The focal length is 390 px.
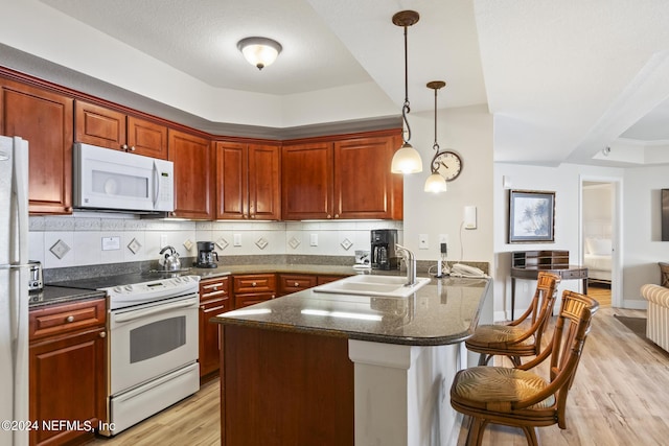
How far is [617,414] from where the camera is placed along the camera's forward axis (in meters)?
2.67

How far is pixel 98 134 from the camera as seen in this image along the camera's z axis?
265 cm

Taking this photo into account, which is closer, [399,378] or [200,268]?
[399,378]

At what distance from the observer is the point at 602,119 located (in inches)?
130

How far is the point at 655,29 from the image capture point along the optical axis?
66.1 inches

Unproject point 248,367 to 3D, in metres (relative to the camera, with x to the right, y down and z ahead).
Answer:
(-0.36, 0.60, 1.60)

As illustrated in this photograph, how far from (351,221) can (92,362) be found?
242cm

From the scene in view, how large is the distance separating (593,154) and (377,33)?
14.3 feet

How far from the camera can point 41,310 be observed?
2.01m

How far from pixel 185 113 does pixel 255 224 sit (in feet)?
4.34

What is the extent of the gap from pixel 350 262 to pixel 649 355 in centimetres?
308

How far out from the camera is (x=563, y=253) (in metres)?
5.42

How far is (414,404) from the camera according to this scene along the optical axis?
4.53ft

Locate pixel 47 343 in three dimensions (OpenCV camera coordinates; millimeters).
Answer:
(-1516, 635, 2047)

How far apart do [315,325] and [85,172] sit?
2.00m

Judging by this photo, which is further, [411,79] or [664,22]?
[411,79]

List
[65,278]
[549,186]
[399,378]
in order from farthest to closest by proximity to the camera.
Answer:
[549,186], [65,278], [399,378]

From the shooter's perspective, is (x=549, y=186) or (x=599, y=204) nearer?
(x=549, y=186)

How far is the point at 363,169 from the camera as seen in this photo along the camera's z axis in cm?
355

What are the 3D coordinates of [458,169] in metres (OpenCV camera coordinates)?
(1.01, -0.43, 3.15)

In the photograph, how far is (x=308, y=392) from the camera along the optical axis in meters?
1.49

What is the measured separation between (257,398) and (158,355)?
138 centimetres

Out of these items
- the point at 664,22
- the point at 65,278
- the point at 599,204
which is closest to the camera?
the point at 664,22
